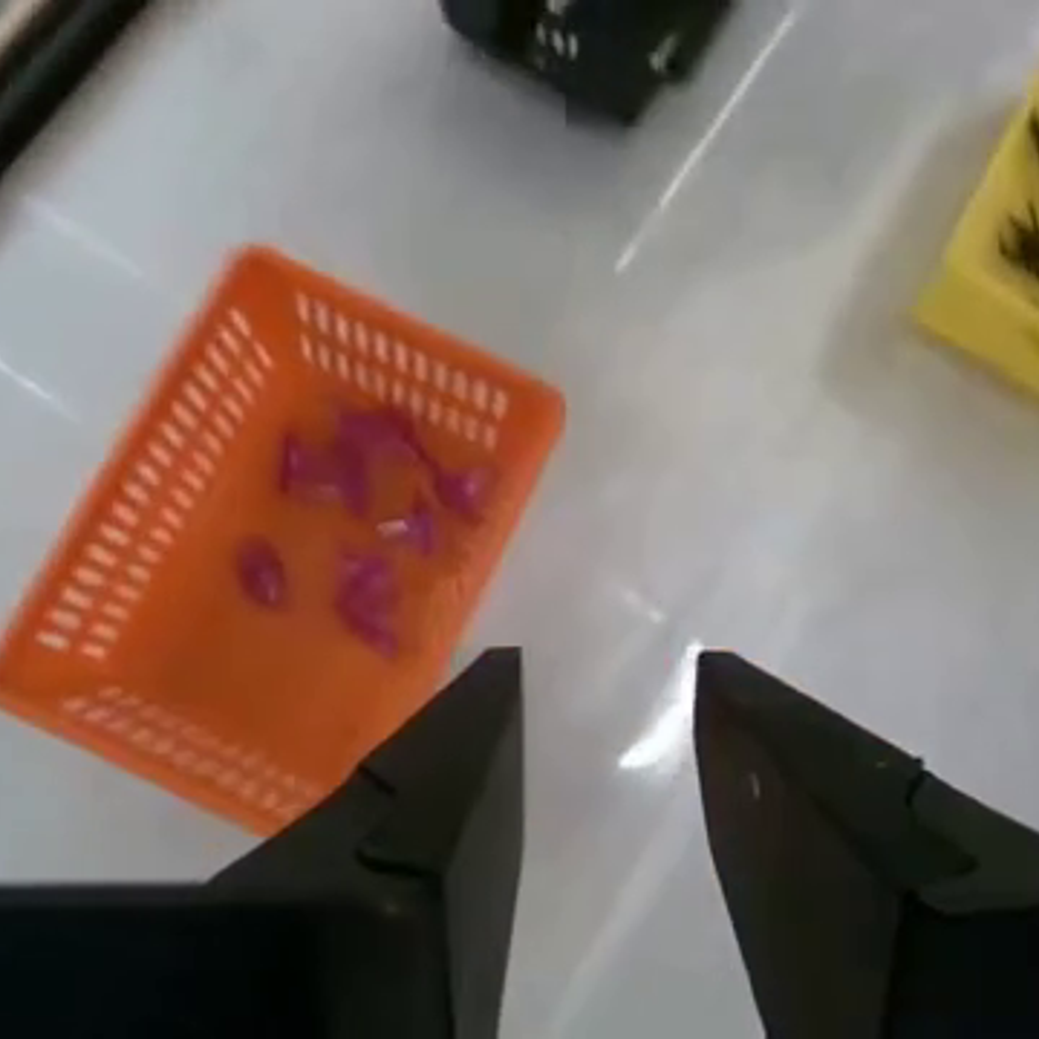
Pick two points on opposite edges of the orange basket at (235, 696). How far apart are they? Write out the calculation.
Actual size ≈ 15.1 cm
Opposite edges: (159, 783), (394, 313)
Apparent size = √((394 - 159)² + (783 - 313)²) = 525 px
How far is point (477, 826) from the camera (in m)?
0.07
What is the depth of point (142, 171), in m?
0.35
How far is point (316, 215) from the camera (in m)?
0.35
